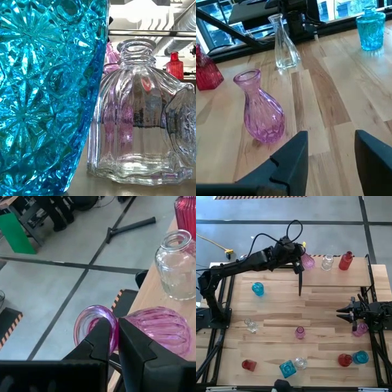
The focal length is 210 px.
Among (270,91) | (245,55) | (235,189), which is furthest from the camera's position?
(245,55)

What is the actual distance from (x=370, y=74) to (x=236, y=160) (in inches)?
11.93

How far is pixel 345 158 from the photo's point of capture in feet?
0.90

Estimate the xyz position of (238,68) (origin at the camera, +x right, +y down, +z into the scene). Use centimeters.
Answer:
(-16.6, -9.0, 66.2)

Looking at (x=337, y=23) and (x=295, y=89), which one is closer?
(x=295, y=89)

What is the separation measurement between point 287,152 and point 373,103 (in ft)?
1.01

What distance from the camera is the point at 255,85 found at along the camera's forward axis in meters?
0.29

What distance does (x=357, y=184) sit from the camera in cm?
23.8

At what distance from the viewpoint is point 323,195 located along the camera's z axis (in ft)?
0.78

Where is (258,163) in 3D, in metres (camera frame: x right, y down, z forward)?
(-0.050, 0.094, 0.308)

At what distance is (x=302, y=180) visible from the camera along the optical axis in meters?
0.08

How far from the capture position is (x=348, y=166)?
0.855 ft

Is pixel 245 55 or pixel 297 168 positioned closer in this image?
pixel 297 168

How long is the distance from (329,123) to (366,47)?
0.29m

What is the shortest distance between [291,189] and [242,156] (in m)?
0.28

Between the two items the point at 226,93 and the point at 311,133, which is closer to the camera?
the point at 311,133

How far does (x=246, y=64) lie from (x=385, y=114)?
1.520ft

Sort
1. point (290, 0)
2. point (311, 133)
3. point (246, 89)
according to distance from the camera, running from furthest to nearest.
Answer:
point (290, 0), point (311, 133), point (246, 89)

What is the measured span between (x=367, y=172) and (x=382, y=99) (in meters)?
0.30

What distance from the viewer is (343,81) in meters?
0.44

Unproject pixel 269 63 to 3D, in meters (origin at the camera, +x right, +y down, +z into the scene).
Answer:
(-0.070, -0.100, 0.631)

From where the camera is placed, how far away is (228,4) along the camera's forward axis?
325.8 cm

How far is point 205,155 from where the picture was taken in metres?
0.36
